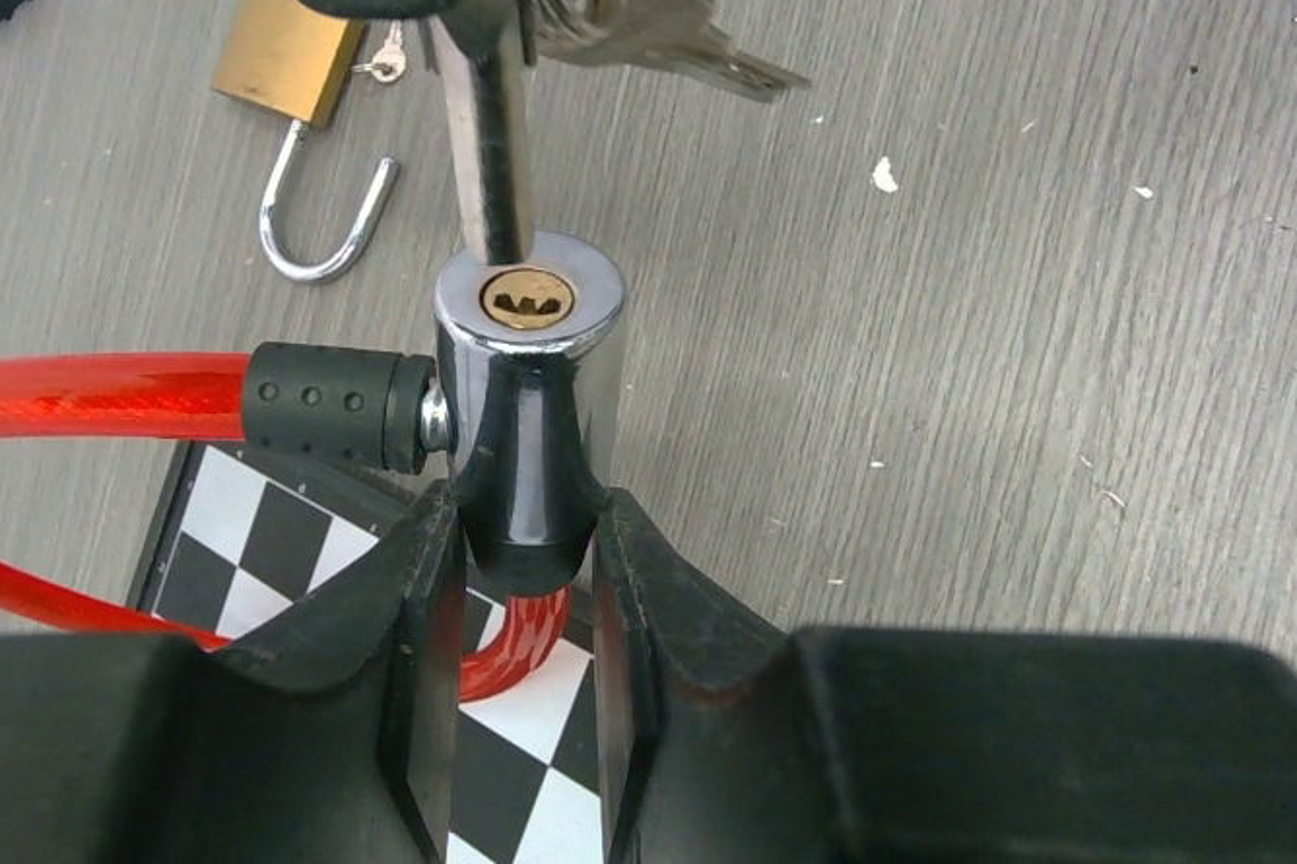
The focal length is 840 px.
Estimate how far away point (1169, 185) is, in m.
0.21
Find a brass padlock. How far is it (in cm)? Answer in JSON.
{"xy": [290, 47], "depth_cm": 34.1}
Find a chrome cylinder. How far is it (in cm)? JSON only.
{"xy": [531, 379], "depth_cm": 10.0}
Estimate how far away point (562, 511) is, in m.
0.12
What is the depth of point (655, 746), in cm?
6.3
